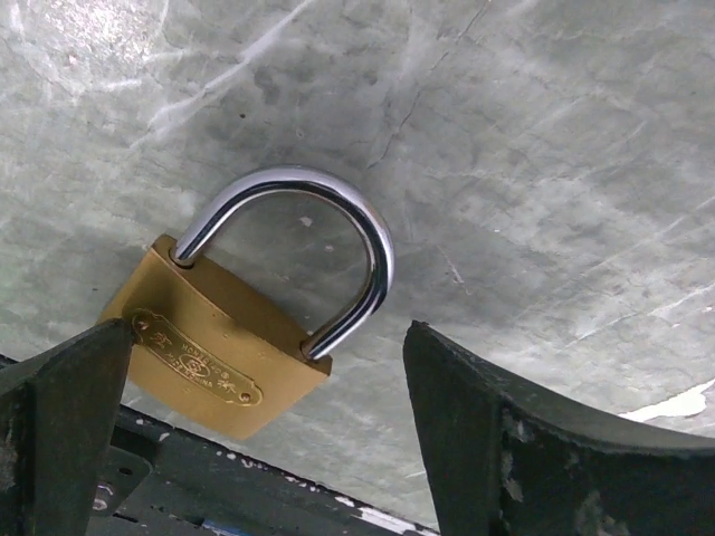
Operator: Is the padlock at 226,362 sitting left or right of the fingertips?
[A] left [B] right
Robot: [A] left
